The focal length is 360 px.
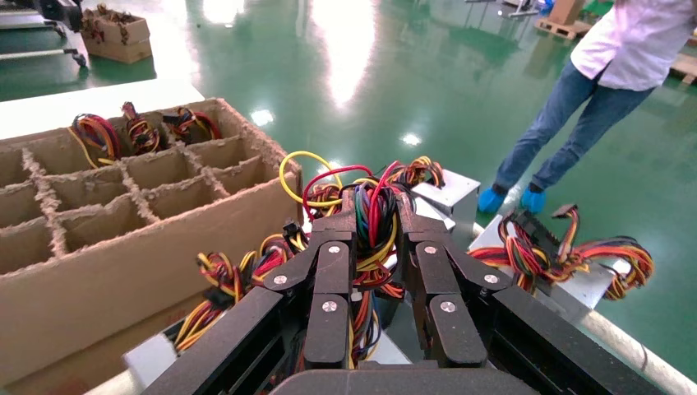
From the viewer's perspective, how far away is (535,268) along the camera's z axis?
1.069ft

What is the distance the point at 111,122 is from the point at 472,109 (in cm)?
314.5

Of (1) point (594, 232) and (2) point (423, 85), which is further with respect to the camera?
(2) point (423, 85)

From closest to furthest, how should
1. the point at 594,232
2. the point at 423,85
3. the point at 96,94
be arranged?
1. the point at 96,94
2. the point at 594,232
3. the point at 423,85

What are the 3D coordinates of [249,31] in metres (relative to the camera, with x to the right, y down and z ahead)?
(-1.084, -1.791, 3.771)

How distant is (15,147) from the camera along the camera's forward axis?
1.572ft

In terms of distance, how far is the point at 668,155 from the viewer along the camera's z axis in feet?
9.49

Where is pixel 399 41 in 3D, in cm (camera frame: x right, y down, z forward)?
(57.3, -190.8, 427.5)

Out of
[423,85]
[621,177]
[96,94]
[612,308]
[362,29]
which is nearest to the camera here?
[96,94]

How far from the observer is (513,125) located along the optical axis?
314.2 cm

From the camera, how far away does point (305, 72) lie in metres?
3.26

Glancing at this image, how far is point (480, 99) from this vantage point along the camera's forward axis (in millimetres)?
3425

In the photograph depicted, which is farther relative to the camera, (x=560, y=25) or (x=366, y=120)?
(x=560, y=25)

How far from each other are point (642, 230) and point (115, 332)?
8.690 feet

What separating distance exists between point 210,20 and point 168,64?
3.864 ft

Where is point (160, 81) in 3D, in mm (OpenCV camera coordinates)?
(-647, -403, 1204)

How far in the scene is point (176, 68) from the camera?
115.77 inches

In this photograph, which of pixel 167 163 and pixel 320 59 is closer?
pixel 167 163

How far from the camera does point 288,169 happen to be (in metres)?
0.51

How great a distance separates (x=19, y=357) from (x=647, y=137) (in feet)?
13.25

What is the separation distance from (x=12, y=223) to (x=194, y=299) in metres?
0.24

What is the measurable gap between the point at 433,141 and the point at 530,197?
87.9cm

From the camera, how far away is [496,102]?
3.43 metres
